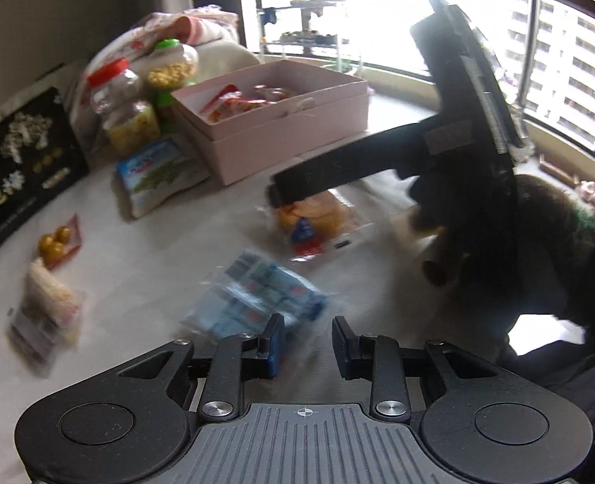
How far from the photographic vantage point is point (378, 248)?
222 mm

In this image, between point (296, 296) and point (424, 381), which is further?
point (296, 296)

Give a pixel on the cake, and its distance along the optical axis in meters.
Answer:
(314,220), 0.223 meters

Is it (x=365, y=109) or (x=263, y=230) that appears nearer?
(x=263, y=230)

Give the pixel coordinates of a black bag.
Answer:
(26,164)

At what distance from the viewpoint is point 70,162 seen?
0.34 m

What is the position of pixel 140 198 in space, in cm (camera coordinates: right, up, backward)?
(-16.8, 4.7, -28.1)

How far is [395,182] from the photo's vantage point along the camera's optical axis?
278 mm

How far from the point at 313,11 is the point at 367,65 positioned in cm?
69.9

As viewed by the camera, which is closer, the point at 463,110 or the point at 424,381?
the point at 424,381

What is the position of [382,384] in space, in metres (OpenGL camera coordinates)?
(0.023, -0.038, -0.070)

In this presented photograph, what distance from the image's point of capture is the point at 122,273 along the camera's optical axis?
0.23m

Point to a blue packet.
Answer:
(260, 294)

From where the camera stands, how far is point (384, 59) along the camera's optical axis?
206.7cm

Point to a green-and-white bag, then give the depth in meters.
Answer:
(161,176), 0.301 meters

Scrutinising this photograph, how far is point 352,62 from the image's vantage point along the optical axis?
212.4cm

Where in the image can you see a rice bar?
(47, 303)

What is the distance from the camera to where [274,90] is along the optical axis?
406mm

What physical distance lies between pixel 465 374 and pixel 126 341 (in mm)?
209

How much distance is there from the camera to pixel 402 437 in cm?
4.9

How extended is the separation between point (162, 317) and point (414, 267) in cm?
18.8

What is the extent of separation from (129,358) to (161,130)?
0.37 meters
